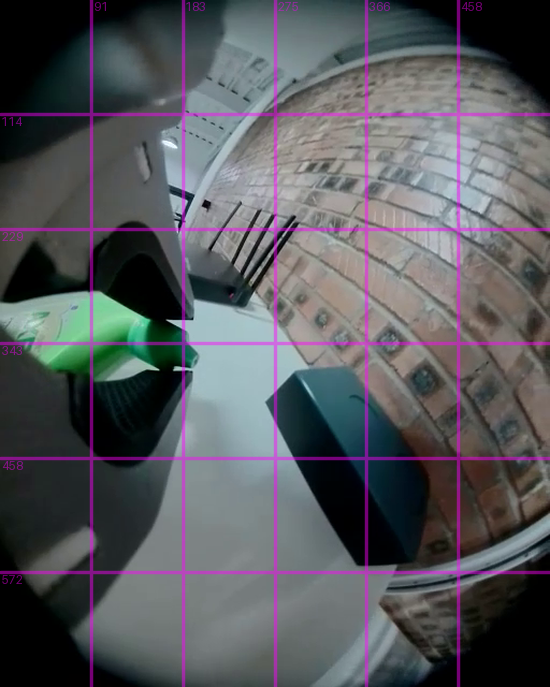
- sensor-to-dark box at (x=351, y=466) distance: 11.7 centimetres
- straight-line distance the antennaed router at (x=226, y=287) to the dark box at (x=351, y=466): 33.5 centimetres
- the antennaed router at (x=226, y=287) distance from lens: 30.7 centimetres
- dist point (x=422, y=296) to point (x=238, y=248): 48.1 centimetres
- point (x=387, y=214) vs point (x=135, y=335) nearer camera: point (x=135, y=335)
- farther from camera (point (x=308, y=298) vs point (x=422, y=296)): point (x=308, y=298)
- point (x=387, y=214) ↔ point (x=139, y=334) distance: 41.6 centimetres
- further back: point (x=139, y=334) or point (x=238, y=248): point (x=238, y=248)
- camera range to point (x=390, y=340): 22.9 centimetres
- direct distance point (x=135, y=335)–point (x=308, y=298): 32.9 centimetres
